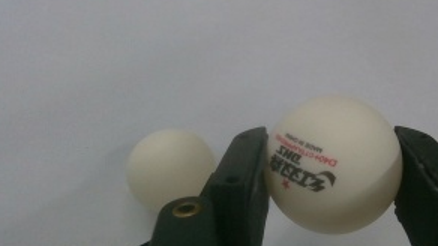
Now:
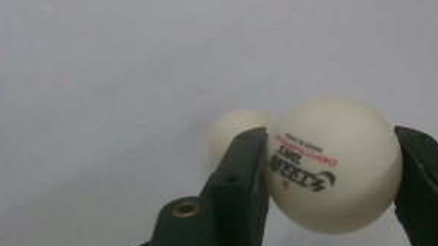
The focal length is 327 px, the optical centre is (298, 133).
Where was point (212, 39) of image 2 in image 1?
[148, 45]
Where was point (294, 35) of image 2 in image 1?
[244, 36]
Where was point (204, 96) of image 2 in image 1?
[137, 110]
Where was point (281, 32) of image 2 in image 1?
[229, 33]
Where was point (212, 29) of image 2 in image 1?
[149, 34]
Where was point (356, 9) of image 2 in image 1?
[313, 5]
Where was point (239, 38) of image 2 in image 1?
[180, 42]
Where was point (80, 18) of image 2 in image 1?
out of view
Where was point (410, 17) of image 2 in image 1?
[372, 11]
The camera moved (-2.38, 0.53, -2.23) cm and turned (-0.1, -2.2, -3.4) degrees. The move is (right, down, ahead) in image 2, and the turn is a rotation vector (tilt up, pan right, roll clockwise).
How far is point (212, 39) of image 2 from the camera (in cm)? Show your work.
Same point in image 1: (148, 45)
Lens distortion: small
Without the rotation = (148, 45) rotated by (0.1, 2.2, 3.4) degrees = (168, 38)
Shift in x = 168 - 212 = -44 px
Pixels from centre = 168 - 298 = -130 px
Depth = (focal length * move right - pixels from centre * move ahead) / shift = (327 * (-2.38) - (-130) * (-2.23)) / (-44) = (-778.26 - 289.9) / (-44) = -1068.16 / (-44) = 24.3 cm
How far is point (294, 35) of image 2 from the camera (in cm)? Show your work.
Same point in image 1: (244, 36)
Lens distortion: small
Without the rotation = (244, 36) rotated by (0.1, 2.2, 3.4) degrees = (263, 33)
Shift in x = 263 - 294 = -31 px
Pixels from centre = 263 - 298 = -35 px
Depth = (focal length * move right - pixels from centre * move ahead) / shift = (327 * (-2.38) - (-35) * (-2.23)) / (-31) = (-778.26 - 78.05) / (-31) = -856.31 / (-31) = 27.6 cm
